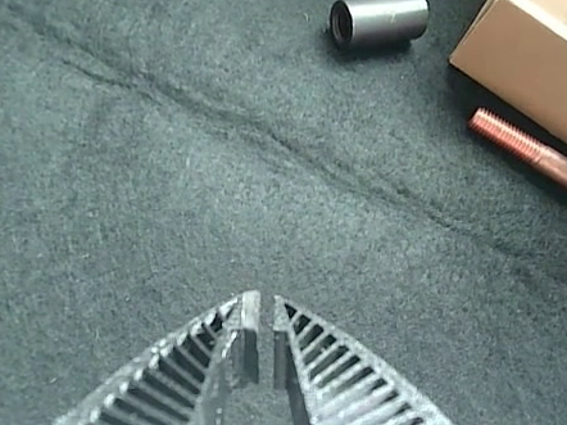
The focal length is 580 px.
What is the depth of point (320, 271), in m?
0.192
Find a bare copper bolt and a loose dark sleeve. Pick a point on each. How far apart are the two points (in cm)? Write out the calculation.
Bare copper bolt: at (558, 170), depth ≈ 22.3 cm
Loose dark sleeve: at (379, 19), depth ≈ 21.5 cm
Offset across the image ≈ 8.8 cm
Depth offset = 22.3 - 21.5 = 0.8 cm
Total distance = √(offset across the image² + depth offset²) = √(8.8² + 0.8²) = 8.8 cm
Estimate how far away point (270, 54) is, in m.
0.219
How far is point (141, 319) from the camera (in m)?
0.172
